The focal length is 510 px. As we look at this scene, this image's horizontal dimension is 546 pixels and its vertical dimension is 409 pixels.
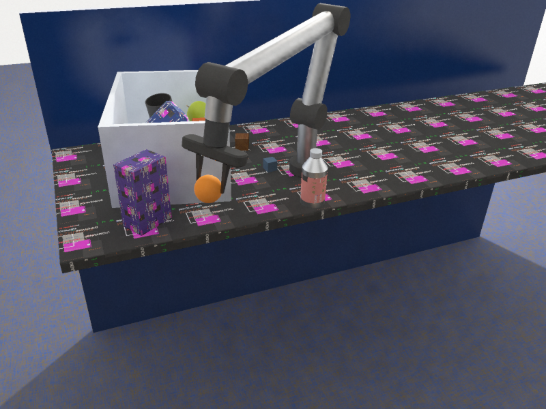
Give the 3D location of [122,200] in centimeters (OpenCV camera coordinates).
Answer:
(-34.4, -1.0, 117.3)

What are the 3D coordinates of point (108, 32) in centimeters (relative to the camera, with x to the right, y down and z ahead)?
(-50.1, -52.6, 156.7)

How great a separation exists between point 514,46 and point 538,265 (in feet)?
3.605

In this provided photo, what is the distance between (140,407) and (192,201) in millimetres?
942

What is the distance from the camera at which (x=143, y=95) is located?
60.77 inches

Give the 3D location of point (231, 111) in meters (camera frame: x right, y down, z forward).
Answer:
(-0.083, -0.184, 1.015)

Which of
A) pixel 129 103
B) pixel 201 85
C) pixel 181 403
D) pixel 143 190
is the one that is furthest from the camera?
pixel 181 403

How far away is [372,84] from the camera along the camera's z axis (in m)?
2.020

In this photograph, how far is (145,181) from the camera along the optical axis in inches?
45.02

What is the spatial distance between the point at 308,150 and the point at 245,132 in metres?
0.349

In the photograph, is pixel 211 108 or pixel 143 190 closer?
pixel 211 108

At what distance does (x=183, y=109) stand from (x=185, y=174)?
15.25 inches

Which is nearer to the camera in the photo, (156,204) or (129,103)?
(156,204)

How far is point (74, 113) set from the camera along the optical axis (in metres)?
1.652

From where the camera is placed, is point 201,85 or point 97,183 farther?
point 97,183

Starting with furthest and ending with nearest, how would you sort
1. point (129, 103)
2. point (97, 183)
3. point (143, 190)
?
point (129, 103) > point (97, 183) > point (143, 190)

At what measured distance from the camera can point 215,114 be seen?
1000 millimetres

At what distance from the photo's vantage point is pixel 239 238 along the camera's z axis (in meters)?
2.167

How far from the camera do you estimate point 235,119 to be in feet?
6.157

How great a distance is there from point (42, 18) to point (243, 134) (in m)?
0.666

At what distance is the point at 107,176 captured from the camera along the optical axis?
1244 millimetres

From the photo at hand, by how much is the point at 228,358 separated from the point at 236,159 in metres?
1.246

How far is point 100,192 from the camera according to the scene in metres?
1.353
